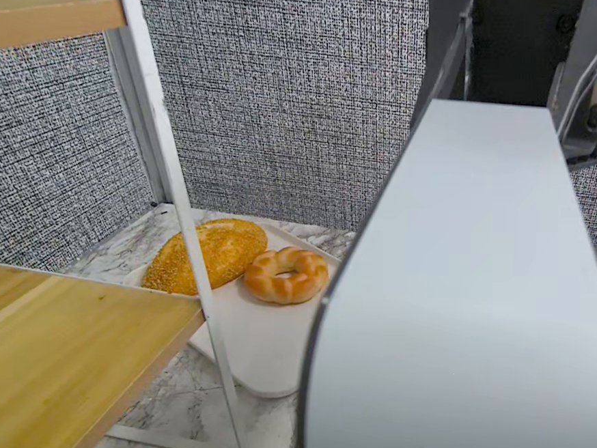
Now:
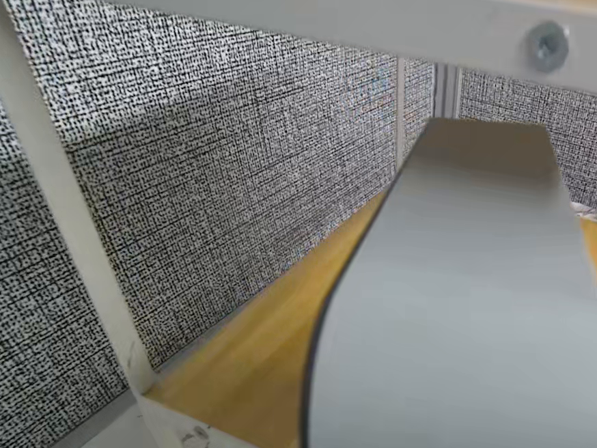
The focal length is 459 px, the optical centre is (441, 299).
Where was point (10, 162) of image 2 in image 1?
out of view
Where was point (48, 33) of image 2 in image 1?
out of view
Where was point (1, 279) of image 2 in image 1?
out of view
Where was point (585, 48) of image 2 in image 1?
moved
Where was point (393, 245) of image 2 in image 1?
moved
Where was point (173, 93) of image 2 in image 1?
out of view
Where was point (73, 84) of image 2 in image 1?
out of view
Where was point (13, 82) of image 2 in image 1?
out of view
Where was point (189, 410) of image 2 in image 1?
out of view
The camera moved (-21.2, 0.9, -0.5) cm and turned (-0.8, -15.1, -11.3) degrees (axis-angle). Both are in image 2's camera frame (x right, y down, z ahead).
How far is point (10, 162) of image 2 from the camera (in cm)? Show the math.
Match in image 1: out of view, so can't triangulate
Depth ≈ 32.0 cm
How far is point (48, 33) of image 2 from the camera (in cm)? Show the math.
Match in image 1: out of view, so can't triangulate
Depth ≈ 31.8 cm
